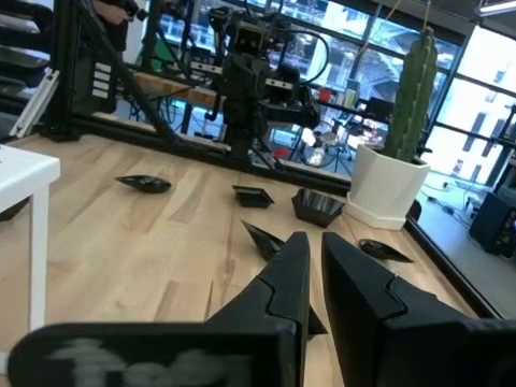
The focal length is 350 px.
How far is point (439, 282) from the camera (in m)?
0.53
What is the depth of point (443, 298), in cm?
49.2
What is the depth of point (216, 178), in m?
0.68
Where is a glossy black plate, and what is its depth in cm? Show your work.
Pixel: (375, 246)
Opposite edges: (359, 240), (401, 262)
Size in the image = sqrt((401 - 359)^2 + (262 - 240)^2) = 47 px
True size ≈ 7.3 cm
Depth = focal length * true size / size in the image = 350 * 7.3 / 47 = 54.4 cm
